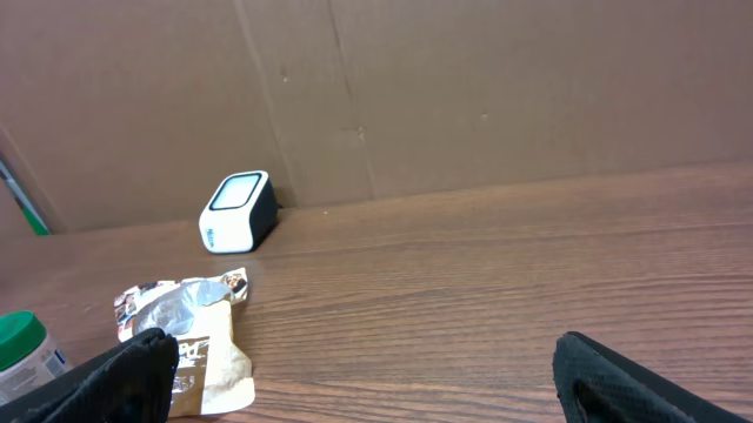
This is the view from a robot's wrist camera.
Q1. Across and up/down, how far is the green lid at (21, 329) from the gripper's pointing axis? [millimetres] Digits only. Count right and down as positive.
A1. -322, 172

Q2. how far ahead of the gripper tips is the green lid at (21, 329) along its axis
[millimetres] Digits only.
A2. 194

